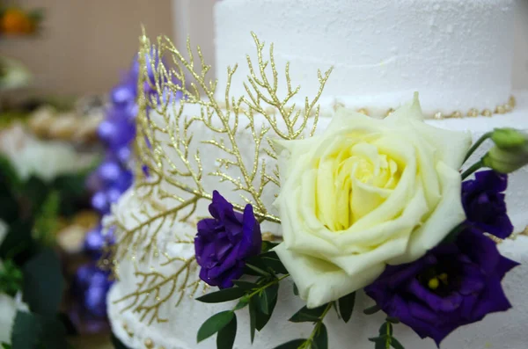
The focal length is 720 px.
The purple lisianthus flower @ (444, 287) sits 13.4 in from the camera.
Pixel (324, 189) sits 13.2 in from the camera.
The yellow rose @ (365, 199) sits 12.9 in from the camera.
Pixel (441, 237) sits 12.5 in from the camera.
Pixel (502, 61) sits 18.3 in from the camera.
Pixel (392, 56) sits 17.1 in from the camera.
